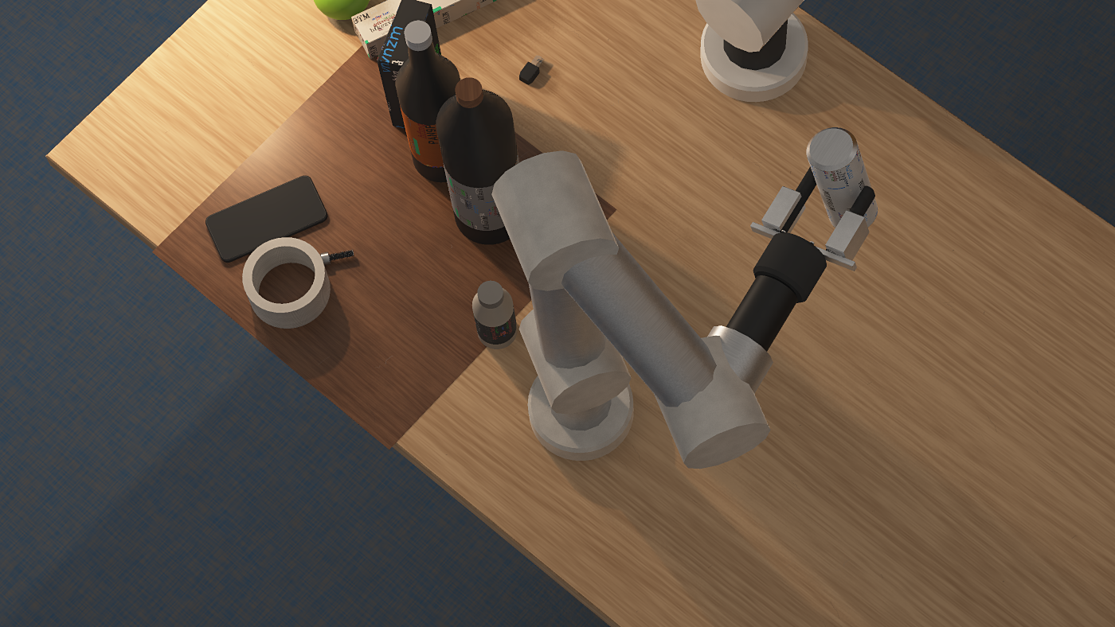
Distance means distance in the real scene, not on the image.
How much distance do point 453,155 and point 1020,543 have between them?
78.3 centimetres

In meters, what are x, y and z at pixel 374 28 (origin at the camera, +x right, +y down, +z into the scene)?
(-0.229, -0.358, 2.947)

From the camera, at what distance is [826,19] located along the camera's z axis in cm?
383.3

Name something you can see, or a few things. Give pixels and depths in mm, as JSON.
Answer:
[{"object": "plug", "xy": [531, 70], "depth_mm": 2941}]

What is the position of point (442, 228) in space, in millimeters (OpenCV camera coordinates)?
(-141, -104, 2874)

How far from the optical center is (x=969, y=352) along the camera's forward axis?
9.105 feet

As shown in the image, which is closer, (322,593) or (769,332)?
(769,332)

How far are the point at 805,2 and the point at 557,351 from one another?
1.502 metres

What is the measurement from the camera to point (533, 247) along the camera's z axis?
224.3cm

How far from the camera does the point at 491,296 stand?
2710mm

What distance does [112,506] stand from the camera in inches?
140.04

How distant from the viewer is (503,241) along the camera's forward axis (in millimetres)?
2862

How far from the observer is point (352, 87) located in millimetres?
2960

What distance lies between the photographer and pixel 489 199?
274.9 centimetres

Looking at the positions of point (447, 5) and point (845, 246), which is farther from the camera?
point (447, 5)

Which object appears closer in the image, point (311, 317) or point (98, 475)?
point (311, 317)

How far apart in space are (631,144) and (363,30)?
368 mm

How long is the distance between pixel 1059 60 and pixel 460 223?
135.0cm
